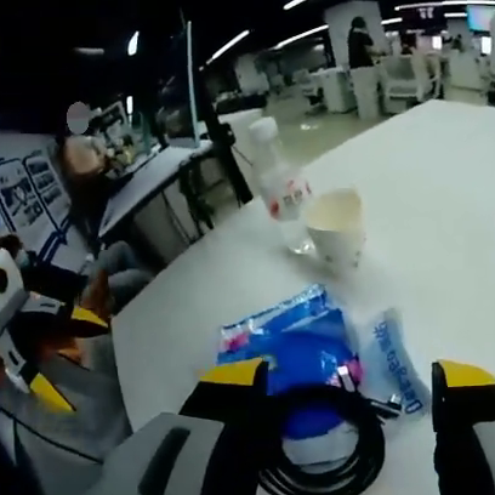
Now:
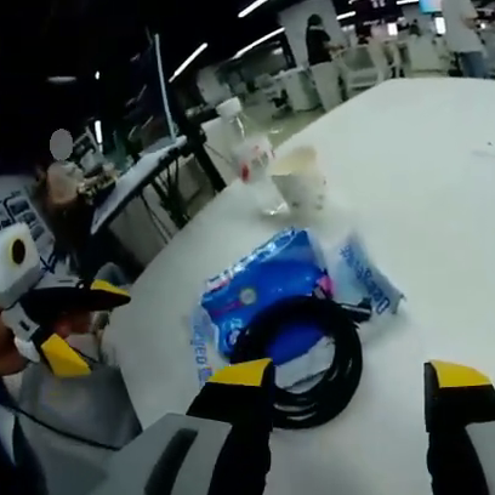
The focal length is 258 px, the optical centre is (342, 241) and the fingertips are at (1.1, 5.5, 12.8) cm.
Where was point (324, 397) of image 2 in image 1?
[340, 482]
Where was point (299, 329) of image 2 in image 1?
[318, 411]
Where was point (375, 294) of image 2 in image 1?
[407, 393]
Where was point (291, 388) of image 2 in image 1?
[305, 467]
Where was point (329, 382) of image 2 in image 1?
[346, 471]
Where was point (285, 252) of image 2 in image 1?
[315, 326]
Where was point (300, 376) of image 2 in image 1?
[316, 459]
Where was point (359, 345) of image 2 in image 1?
[383, 439]
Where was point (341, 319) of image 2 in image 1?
[367, 413]
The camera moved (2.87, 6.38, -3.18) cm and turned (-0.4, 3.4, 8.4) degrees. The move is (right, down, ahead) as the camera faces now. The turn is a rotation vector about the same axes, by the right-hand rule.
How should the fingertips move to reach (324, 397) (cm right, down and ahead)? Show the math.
In image 1: (340, 482)
Lens distortion: too large to triangulate
Depth ≈ 15.8 cm
Right of the camera ≈ -1.3 cm
Down from the camera ≈ 11.0 cm
Offset = (right, down, depth) - fingertips = (-1.3, 11.0, 15.8) - (1.1, 5.5, 12.8) = (-2.4, 5.5, 3.0) cm
Would closing now pinch that exact spot? no
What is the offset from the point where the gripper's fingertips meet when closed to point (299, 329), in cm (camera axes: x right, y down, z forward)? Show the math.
In image 1: (318, 411)
Lens distortion: too large to triangulate
Depth ≈ 20.6 cm
Right of the camera ≈ -3.6 cm
Down from the camera ≈ 7.4 cm
Offset = (right, down, depth) - fingertips = (-3.6, 7.4, 20.6) - (1.1, 5.5, 12.8) = (-4.7, 1.9, 7.8) cm
Would closing now pinch that exact spot? no
